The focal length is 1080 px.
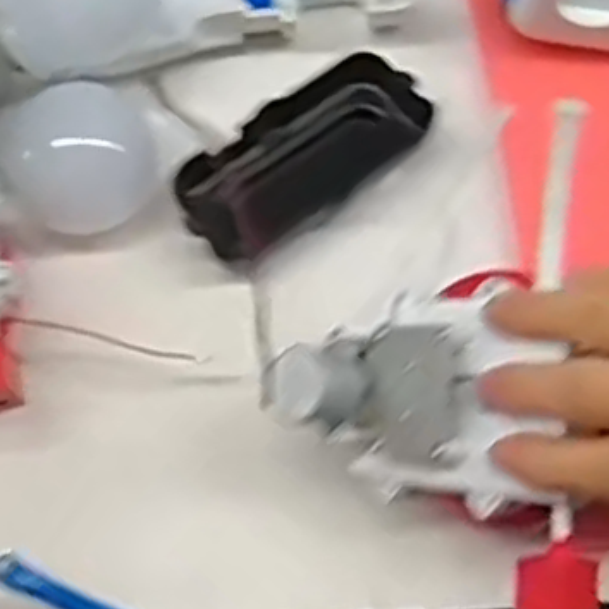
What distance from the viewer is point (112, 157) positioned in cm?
42.6

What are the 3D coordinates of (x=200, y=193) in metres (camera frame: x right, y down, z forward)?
(-0.042, -0.045, 0.433)

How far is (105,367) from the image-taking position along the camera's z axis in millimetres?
432

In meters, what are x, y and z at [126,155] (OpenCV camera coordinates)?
(-0.071, -0.060, 0.429)

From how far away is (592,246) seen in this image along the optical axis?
0.438m

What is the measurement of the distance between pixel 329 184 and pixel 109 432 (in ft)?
0.433

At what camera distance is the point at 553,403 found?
0.305 m

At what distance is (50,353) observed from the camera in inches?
16.88

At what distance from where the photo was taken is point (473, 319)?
336mm

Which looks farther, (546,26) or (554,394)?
(546,26)

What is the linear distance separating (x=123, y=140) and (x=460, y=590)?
21.3 cm

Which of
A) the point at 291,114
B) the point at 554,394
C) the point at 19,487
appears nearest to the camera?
the point at 554,394

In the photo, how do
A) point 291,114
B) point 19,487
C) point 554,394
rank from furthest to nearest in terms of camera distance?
point 291,114, point 19,487, point 554,394

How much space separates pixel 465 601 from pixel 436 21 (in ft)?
0.810

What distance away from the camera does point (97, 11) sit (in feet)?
1.397

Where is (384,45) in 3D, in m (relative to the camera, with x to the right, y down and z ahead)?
(0.036, -0.117, 0.477)

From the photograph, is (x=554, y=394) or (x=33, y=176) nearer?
(x=554, y=394)

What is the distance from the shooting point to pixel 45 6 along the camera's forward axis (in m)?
0.413

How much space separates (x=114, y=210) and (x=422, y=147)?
0.131m

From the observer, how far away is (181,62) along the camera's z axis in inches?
18.95

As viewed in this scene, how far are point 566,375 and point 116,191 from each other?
0.207 metres

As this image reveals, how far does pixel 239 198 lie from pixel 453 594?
0.562 ft
